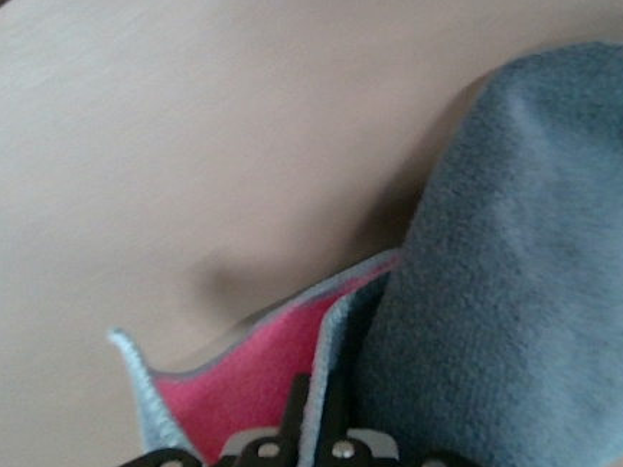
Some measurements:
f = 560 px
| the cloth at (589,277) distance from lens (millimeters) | 159 |
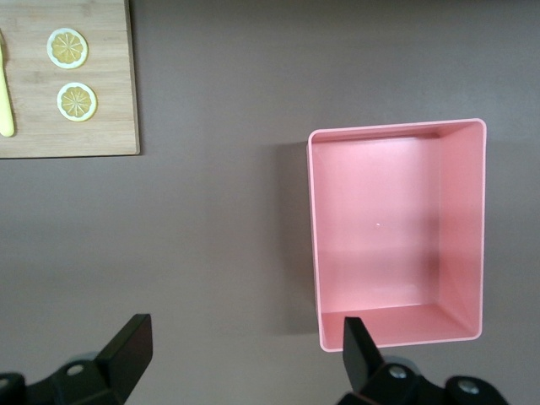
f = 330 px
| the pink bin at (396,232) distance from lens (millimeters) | 559 |
